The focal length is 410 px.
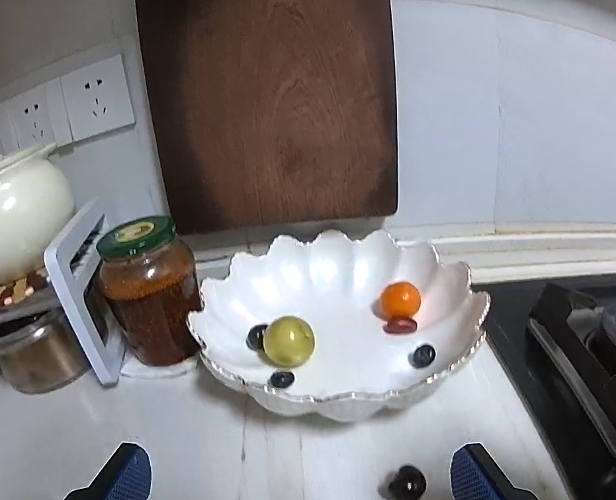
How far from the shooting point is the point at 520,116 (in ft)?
1.518

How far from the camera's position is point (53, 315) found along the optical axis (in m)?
0.361

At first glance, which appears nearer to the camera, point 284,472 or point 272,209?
point 284,472

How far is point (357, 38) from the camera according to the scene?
39.3 cm

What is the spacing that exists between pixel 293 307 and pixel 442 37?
37.2 centimetres

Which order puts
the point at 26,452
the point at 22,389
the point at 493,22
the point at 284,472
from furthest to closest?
the point at 493,22, the point at 22,389, the point at 26,452, the point at 284,472

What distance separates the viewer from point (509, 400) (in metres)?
0.322

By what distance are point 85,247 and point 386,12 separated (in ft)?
1.347

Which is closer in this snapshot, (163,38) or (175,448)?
(175,448)

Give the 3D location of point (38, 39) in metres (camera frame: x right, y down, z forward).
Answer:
(-0.321, -0.283, 0.373)

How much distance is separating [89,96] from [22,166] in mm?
127

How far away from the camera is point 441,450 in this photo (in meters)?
0.284

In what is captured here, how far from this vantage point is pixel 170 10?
1.201 feet

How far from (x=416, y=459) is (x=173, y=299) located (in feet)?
0.868

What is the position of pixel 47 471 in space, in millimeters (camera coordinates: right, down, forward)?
(-247, 194, 281)

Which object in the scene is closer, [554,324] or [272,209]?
[554,324]

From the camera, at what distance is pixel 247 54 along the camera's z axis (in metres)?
0.396

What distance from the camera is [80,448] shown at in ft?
1.012

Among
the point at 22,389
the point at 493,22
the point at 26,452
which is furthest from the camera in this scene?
the point at 493,22

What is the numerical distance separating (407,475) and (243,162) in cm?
35.3

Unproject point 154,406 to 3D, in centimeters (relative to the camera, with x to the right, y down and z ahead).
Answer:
(-15.2, 14.8, 35.6)

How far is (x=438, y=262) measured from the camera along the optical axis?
440 millimetres

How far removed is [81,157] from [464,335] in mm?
482
